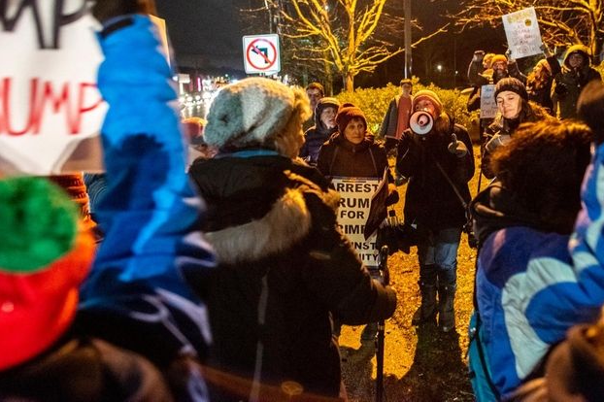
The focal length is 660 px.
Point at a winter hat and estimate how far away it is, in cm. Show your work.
Location: (254, 114)
Opposite edges: (205, 127), (308, 99)
Apparent span = √((308 - 205)² + (127 - 99)²) = 107 px
Actual span ≈ 32.4 cm
Depth = focal length × actual span / apparent span = 660 × 32.4 / 107 = 199.9 cm
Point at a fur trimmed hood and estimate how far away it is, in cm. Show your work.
Location: (258, 205)
Opposite edges: (208, 211), (338, 195)
Apparent span = √((338 - 208)² + (211 - 195)²) = 131 px
Actual span ≈ 37.5 cm
Depth = focal length × actual span / apparent span = 660 × 37.5 / 131 = 188.9 cm
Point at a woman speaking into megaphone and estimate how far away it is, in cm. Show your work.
Location: (436, 202)
Opposite edges: (432, 91), (444, 330)
Apparent span = √((444 - 432)² + (330 - 91)²) = 239 px
Actual span ≈ 141.9 cm
Depth = focal length × actual span / apparent span = 660 × 141.9 / 239 = 391.9 cm
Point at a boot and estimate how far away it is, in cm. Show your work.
Location: (446, 307)
Opposite edges: (446, 331), (447, 284)
Apparent span = √((447 - 446)² + (331 - 284)²) = 47 px
Actual span ≈ 28.6 cm
Depth = focal length × actual span / apparent span = 660 × 28.6 / 47 = 401.6 cm
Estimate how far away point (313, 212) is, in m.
1.88
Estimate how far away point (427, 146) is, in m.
3.89
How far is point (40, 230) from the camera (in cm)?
112.6
